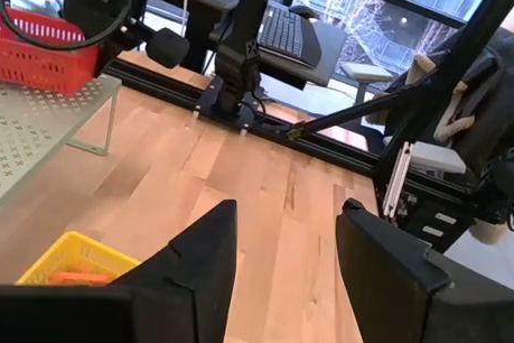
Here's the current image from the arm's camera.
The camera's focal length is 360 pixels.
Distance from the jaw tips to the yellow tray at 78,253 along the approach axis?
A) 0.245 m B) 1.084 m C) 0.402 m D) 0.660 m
A

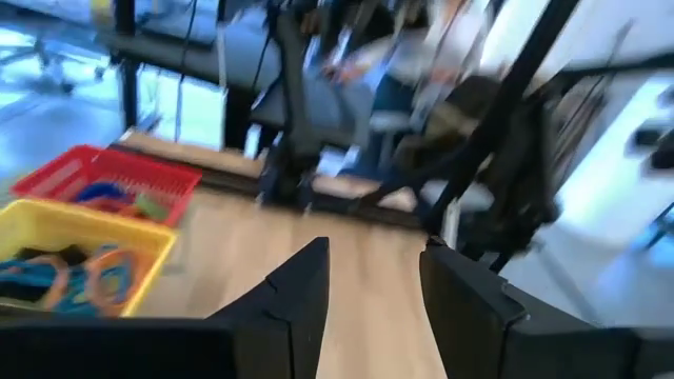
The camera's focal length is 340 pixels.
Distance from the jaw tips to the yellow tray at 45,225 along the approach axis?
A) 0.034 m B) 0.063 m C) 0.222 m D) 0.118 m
C

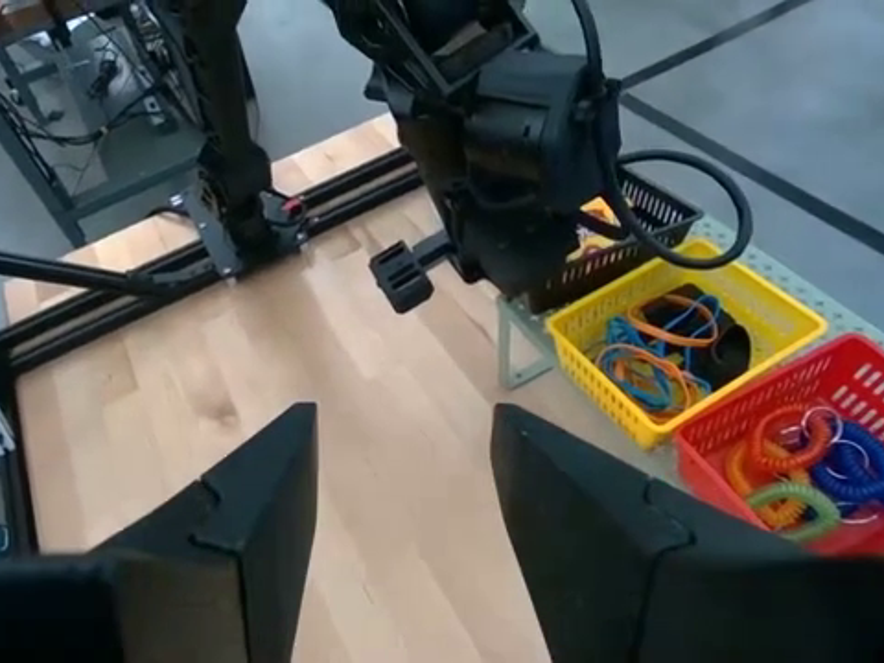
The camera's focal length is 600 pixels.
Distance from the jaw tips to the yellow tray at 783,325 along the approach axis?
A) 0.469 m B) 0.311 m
B

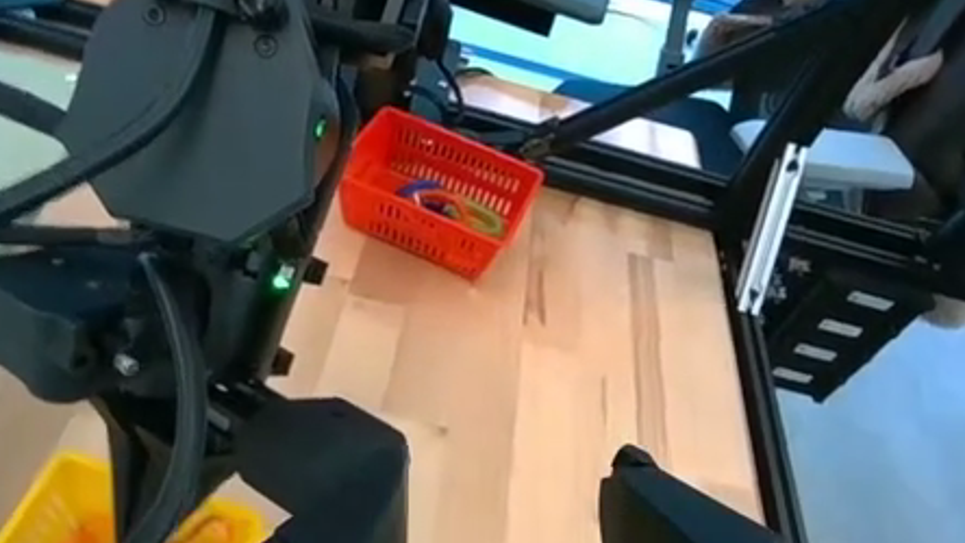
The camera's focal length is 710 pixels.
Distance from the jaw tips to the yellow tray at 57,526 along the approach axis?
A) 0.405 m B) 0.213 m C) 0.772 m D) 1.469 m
B

